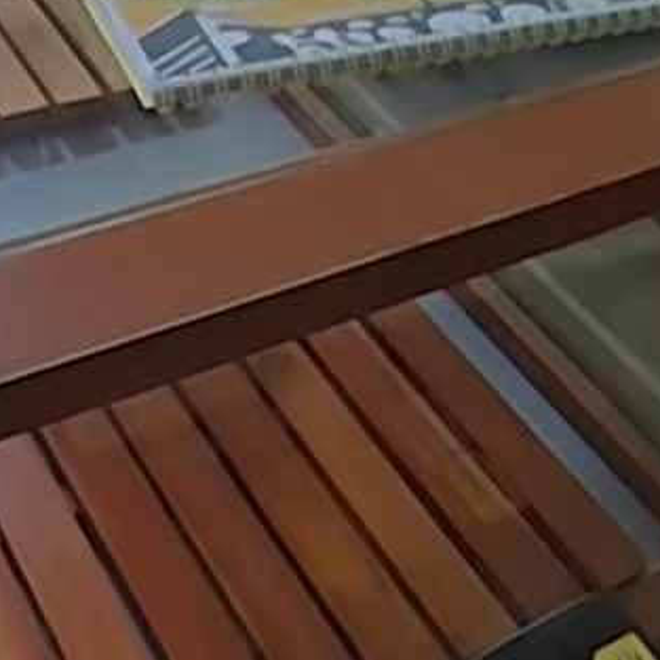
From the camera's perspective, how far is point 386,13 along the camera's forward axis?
0.422 metres

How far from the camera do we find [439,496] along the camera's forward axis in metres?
0.581

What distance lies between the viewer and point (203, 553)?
669 mm

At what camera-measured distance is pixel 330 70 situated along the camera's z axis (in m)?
0.397

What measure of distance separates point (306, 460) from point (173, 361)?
350mm

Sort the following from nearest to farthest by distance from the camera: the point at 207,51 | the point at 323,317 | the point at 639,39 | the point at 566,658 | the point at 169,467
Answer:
the point at 323,317, the point at 207,51, the point at 639,39, the point at 566,658, the point at 169,467

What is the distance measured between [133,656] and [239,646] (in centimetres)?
5.4

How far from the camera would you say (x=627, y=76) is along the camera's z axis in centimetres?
41.0

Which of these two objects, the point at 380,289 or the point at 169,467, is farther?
the point at 169,467

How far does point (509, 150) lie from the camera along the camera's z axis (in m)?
0.370

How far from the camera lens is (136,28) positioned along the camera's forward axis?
40.2 centimetres

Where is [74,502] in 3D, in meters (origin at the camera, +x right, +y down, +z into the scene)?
(-0.130, 0.088, 0.663)

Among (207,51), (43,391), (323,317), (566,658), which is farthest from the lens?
(566,658)

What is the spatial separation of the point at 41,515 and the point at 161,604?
0.076m

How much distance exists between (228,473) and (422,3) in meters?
0.307

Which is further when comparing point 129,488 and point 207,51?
point 129,488

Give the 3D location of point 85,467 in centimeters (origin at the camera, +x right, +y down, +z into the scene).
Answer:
(-12.2, 6.8, 64.9)

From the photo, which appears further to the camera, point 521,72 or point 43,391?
point 521,72

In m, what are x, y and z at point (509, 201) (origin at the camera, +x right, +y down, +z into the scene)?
(0.050, -0.036, 0.359)

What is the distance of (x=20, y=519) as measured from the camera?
0.657 meters

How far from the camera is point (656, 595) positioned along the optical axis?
0.719 m

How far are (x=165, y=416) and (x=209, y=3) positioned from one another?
0.275 metres

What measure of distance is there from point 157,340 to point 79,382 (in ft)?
0.069
